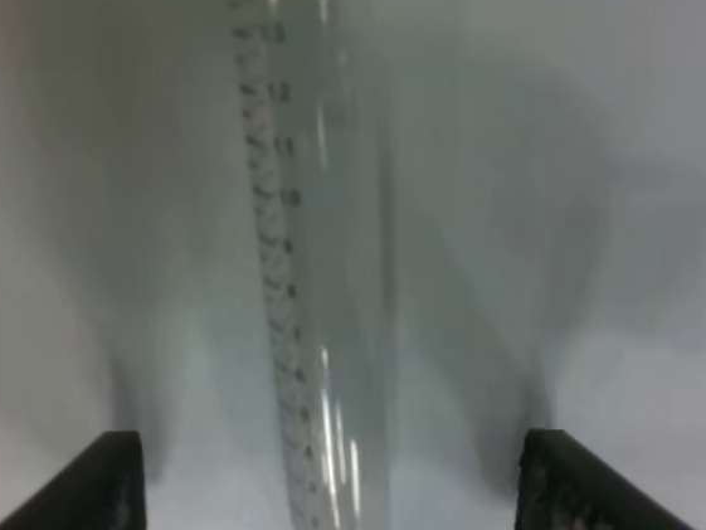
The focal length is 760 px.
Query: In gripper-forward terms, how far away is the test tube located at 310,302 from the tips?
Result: ~9 mm
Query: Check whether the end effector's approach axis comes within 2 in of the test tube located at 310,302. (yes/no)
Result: yes
